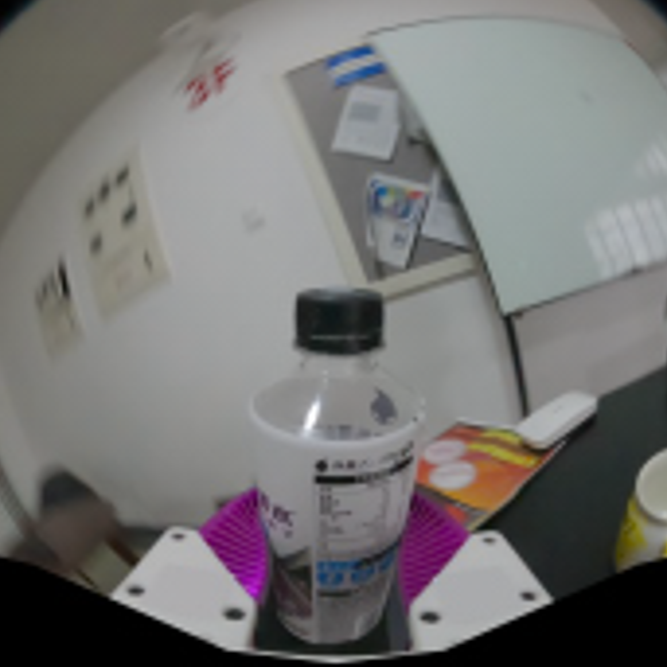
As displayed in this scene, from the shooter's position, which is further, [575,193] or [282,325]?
[282,325]

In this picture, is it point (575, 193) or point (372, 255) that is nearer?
point (575, 193)

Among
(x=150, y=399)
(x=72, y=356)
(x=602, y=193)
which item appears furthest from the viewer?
(x=72, y=356)

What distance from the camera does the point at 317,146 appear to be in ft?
3.608

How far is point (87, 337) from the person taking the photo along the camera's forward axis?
1551 mm

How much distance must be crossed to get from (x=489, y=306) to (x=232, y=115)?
4.117 feet

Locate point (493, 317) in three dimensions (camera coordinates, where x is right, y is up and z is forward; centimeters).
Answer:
(55.2, 6.0, 109.0)

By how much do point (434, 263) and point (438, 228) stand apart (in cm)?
12.1

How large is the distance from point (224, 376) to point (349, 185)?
90.5 cm

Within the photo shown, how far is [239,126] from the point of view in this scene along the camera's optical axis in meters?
1.159

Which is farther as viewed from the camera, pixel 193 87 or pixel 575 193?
pixel 193 87

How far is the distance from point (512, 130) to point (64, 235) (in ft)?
7.175

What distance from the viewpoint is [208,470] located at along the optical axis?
151.5cm

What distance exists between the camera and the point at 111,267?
141.0 centimetres

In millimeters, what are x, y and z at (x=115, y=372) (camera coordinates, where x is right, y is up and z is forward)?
(-1167, -190, 1542)

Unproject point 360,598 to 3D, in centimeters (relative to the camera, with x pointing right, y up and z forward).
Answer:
(1.1, -10.6, 10.5)

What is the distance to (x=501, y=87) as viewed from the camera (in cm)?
61.8

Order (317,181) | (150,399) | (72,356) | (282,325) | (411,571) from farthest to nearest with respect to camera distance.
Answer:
(72,356)
(150,399)
(282,325)
(317,181)
(411,571)

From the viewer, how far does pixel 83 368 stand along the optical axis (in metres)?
1.609

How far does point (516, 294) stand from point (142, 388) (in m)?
1.641

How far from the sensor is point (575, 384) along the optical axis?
1034 mm

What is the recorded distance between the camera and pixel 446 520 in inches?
4.22

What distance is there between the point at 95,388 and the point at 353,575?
81.49 inches
